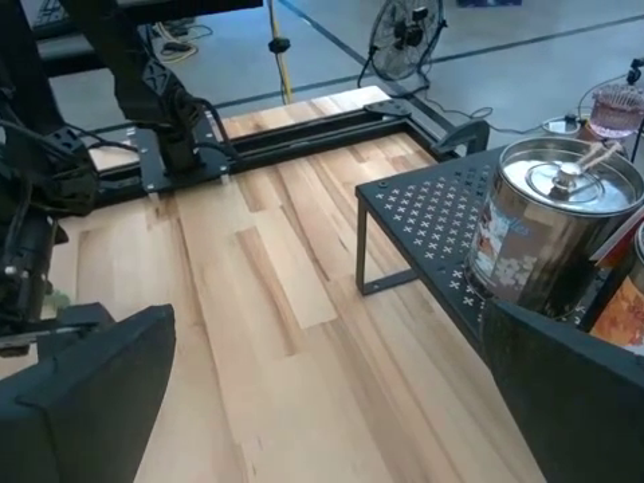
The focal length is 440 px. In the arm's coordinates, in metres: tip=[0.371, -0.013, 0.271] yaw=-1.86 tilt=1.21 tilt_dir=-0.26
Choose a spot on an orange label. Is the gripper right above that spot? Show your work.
Orange label: at (633, 326)
Where the gripper would land: below the image
Error right in the image ≈ 0.144 m
Error up in the image ≈ 0.056 m
Image right, in the arm's axes = (cos(yaw), sin(yaw)) = (cos(-1.86), sin(-1.86)) = (-0.285, -0.958)
Image up, in the arm's axes = (-sin(yaw), cos(yaw)) = (0.958, -0.285)
Move = error right * image right + error up * image up = 0.144 * (-0.285, -0.958) + 0.056 * (0.958, -0.285) = (0.013, -0.154) m
Goal = tip + move = (0.371, -0.013) + (0.013, -0.154) = (0.384, -0.167) m
Length of the move = sqrt(0.013^2 + (-0.154)^2) = 0.155 m
Lined up (within 0.02 m)? 0.155 >= 0.02, so no
